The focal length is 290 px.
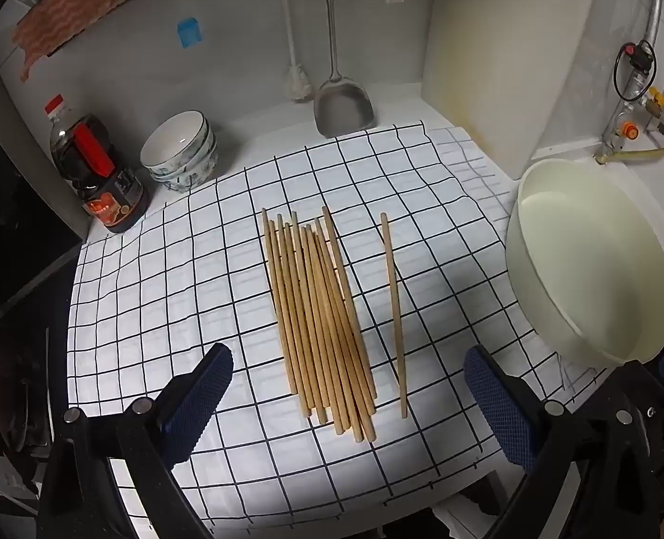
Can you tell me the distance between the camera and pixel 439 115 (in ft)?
1.54

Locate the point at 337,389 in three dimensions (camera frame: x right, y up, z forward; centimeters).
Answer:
(0.4, -11.5, 26.1)

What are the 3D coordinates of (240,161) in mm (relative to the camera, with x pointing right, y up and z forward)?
(-154, 179, 442)

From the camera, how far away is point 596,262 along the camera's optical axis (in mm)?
267

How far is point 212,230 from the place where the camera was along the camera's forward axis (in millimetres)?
370

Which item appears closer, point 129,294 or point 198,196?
point 129,294

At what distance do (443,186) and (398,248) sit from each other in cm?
12.3

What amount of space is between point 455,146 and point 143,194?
523 mm

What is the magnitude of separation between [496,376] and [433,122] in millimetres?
504

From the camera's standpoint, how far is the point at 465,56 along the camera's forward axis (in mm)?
332

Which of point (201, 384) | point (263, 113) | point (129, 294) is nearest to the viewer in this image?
point (201, 384)

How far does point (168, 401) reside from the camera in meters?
0.07

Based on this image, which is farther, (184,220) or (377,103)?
(377,103)

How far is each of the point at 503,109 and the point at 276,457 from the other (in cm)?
52.6

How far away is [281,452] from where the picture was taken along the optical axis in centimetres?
23.5

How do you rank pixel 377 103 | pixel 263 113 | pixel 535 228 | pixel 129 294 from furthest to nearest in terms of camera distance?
pixel 377 103 > pixel 263 113 > pixel 129 294 > pixel 535 228

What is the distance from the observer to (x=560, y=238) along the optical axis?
0.951ft

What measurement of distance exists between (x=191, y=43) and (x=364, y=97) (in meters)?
0.28

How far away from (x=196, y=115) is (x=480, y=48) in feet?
1.44

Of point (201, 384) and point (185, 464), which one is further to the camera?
point (185, 464)

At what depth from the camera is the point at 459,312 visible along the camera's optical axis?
288 mm

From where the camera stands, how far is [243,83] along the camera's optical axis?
383 mm

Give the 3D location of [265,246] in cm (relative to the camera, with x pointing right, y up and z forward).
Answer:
(-8.3, 2.8, 35.2)
